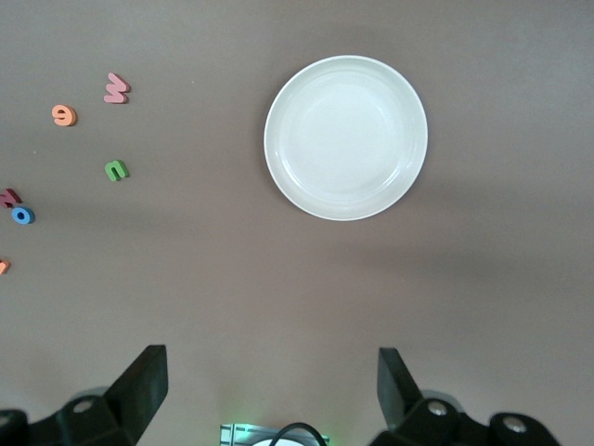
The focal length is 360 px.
**Question:** Tell me which way, left or right, the TCP should go for the beige plate at (346, 137).
**Answer:** right

**Question:** In the hand cam, gripper up or down to aim squarely at the beige plate at (346, 137)?
**Answer:** up

**Question:** How far must I push the gripper forward so the fingertips line up with the beige plate at (346, 137)? (in mm)
**Answer:** 306 millimeters

